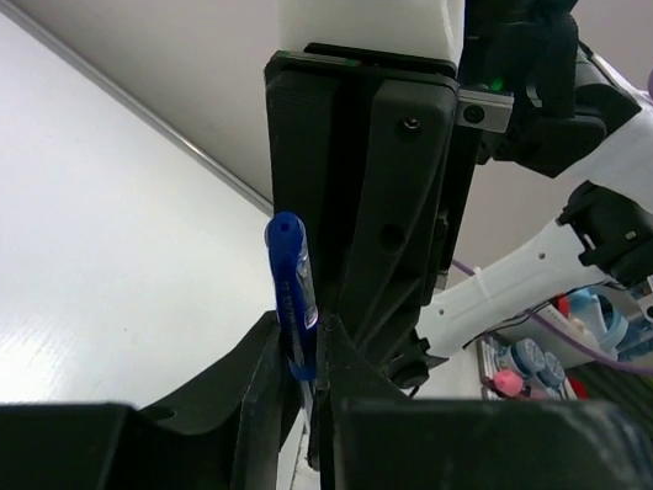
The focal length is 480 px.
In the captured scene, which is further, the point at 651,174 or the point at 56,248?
the point at 56,248

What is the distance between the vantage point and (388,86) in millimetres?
142

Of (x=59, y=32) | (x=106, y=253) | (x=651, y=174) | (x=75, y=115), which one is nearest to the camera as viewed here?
(x=651, y=174)

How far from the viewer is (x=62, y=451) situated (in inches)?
1.23

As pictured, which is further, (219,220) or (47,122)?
(219,220)

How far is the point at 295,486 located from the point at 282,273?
18.72 inches

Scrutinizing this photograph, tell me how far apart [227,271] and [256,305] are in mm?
60

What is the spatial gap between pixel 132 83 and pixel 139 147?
17.7cm

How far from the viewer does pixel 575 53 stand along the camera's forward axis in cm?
22.2

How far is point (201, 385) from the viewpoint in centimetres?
8.7

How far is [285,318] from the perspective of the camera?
0.422 ft

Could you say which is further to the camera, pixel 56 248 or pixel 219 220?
pixel 219 220

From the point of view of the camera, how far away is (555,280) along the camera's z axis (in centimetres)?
47.2

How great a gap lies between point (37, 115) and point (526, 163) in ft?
1.862

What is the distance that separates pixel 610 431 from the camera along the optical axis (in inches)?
1.28

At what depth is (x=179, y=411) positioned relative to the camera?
0.236 ft

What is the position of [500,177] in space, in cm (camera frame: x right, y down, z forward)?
(27.7, -10.6, 77.5)

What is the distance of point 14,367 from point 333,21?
0.410 m

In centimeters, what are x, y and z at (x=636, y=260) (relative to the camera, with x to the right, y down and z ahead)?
(27.2, 1.4, 42.3)

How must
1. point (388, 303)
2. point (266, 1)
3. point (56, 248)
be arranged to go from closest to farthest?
point (388, 303) < point (56, 248) < point (266, 1)

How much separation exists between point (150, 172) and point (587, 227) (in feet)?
1.731

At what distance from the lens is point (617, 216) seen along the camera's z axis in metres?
0.434

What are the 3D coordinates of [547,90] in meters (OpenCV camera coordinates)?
(0.104, -0.072, 0.230)
